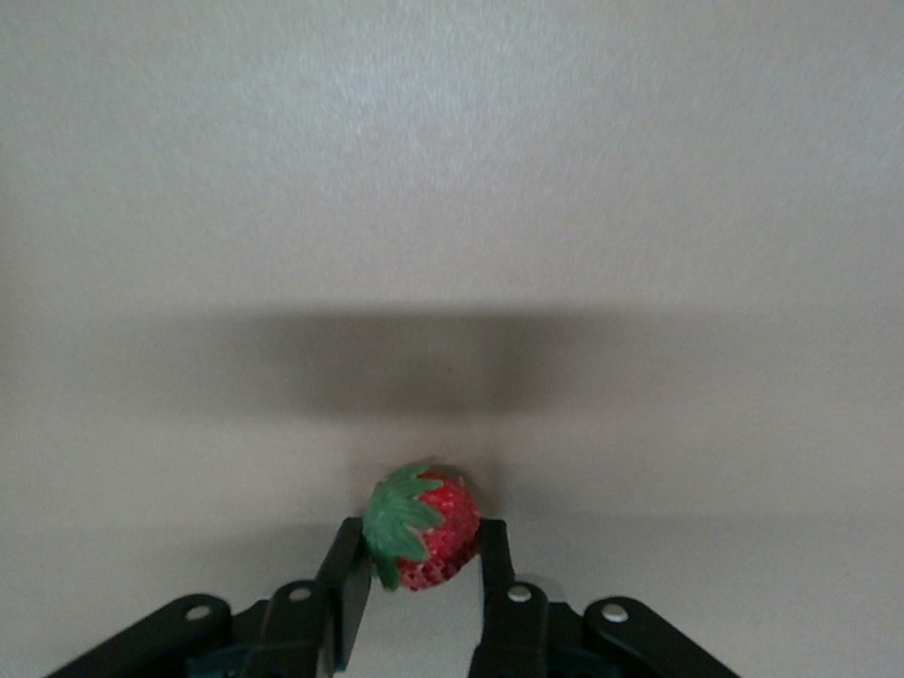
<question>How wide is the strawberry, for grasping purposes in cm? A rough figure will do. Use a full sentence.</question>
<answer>To grasp the strawberry, the gripper must open about 3 centimetres.</answer>
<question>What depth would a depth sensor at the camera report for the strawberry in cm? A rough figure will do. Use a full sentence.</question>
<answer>The scene depth at the strawberry is 14 centimetres.</answer>
